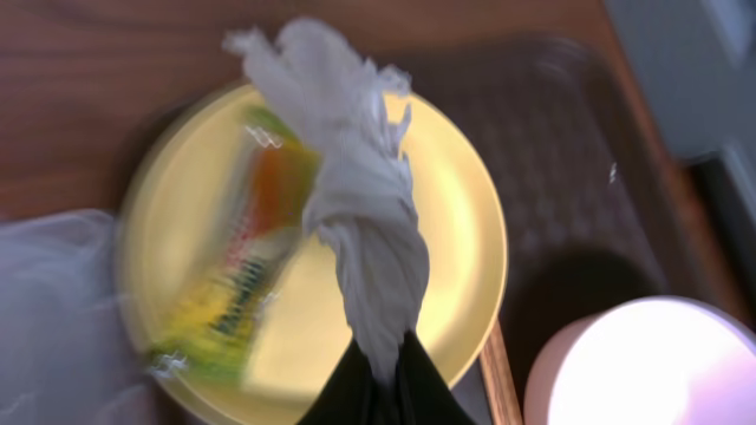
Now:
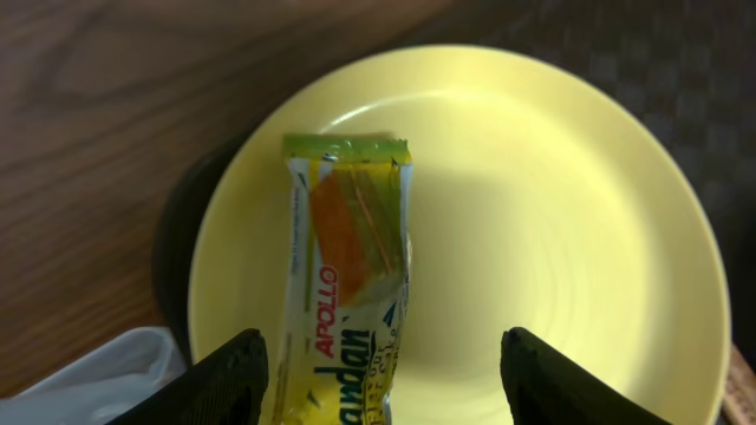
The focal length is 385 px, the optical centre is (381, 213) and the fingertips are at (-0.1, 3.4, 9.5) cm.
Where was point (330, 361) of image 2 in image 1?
[229, 275]
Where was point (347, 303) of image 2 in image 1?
[256, 238]
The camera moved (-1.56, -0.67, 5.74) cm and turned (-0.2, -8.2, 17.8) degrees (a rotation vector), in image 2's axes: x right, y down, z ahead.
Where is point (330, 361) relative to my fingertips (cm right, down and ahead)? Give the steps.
In image 1: (229, 275)
Lens distortion: small
With the camera's turn undone = (229, 275) rotated by (0.2, 8.2, -17.8) degrees = (313, 305)
Disparity in y = 305 - 361 = -56 px
Pixels from centre = 305 - 213 = 92 px
Depth = (focal length * move down - pixels from centre * move ahead) / disparity = (385 * (-0.67) - 92 * 5.74) / (-56) = (-257.95 - 528.08) / (-56) = -786.03 / (-56) = 14.0 cm
Right of the camera = (x - centre x) * depth / focal length = (330 - 381) * 14.0 / 385 = -1.9 cm
Down from the camera = (y - centre y) * depth / focal length = (361 - 213) * 14.0 / 385 = 5.4 cm
From the fingertips = (right, down, depth) - fingertips = (-1.9, 5.4, 14.0) - (-0.1, 3.4, 9.5) = (-1.8, 2.0, 4.5) cm
If I closed now, would that point be between the fingertips? no
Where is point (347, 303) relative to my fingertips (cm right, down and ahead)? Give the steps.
In image 1: (256, 238)
Lens distortion: small
With the camera's turn undone = (256, 238) rotated by (0.2, 8.2, -17.8) degrees = (327, 263)
Disparity in y = 263 - 303 = -40 px
Pixels from centre = 263 - 213 = 50 px
Depth = (focal length * move down - pixels from centre * move ahead) / disparity = (385 * (-0.67) - 50 * 5.74) / (-40) = (-257.95 - 287) / (-40) = -544.95 / (-40) = 13.6 cm
Right of the camera = (x - centre x) * depth / focal length = (347 - 381) * 13.6 / 385 = -1.2 cm
Down from the camera = (y - centre y) * depth / focal length = (303 - 213) * 13.6 / 385 = 3.2 cm
From the fingertips = (right, down, depth) - fingertips = (-1.2, 3.2, 13.6) - (-0.1, 3.4, 9.5) = (-1.1, -0.2, 4.1) cm
If I closed now, would that point be between the fingertips? no
